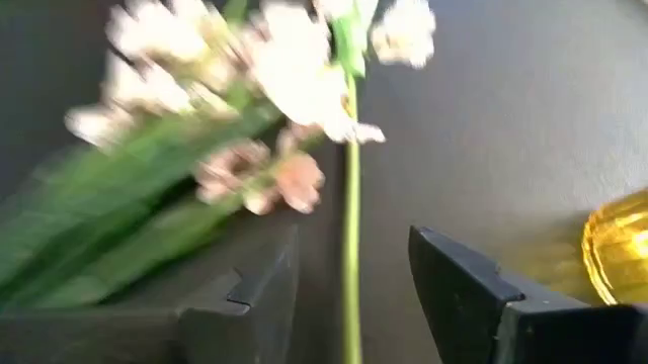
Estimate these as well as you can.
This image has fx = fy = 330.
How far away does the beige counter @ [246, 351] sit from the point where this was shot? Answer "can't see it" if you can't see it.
can't see it

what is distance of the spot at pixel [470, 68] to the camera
184 millimeters.

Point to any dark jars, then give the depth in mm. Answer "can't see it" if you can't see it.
can't see it

